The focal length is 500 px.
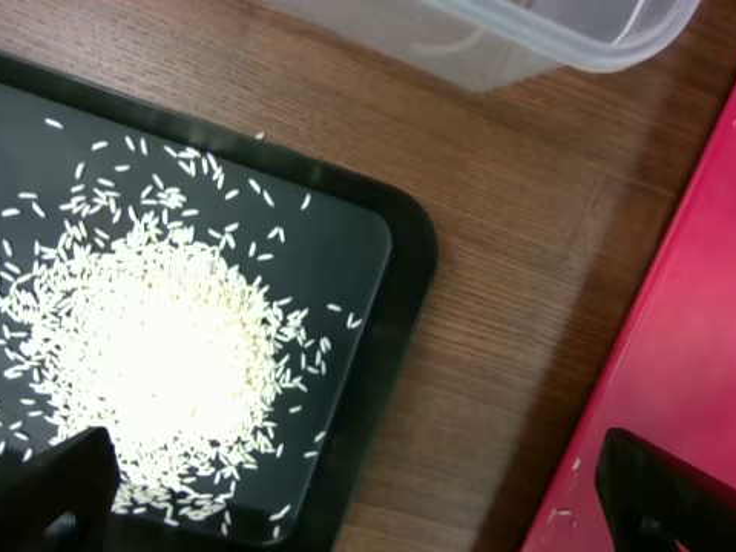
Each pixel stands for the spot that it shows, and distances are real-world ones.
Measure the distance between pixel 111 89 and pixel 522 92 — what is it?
16.6 centimetres

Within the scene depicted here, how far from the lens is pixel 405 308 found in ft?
0.708

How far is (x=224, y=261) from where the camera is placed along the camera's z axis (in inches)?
8.15

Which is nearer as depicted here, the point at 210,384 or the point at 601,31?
the point at 601,31

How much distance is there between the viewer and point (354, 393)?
22.2 centimetres

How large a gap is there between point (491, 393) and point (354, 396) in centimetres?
6.5

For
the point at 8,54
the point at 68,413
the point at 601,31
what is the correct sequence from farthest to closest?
the point at 68,413, the point at 8,54, the point at 601,31

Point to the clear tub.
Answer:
(514,37)

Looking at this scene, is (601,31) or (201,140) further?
(201,140)

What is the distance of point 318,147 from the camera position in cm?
20.7

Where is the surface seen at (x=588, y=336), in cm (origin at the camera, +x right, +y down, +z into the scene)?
(10.3, 2.9, 23.5)

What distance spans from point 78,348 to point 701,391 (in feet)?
0.948

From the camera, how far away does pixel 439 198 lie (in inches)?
8.50

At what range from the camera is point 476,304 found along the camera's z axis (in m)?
0.226

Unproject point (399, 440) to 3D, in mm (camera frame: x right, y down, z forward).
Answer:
(15, 77, 234)

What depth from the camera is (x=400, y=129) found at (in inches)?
8.24

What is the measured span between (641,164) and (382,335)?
0.454ft

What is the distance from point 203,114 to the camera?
0.200 meters
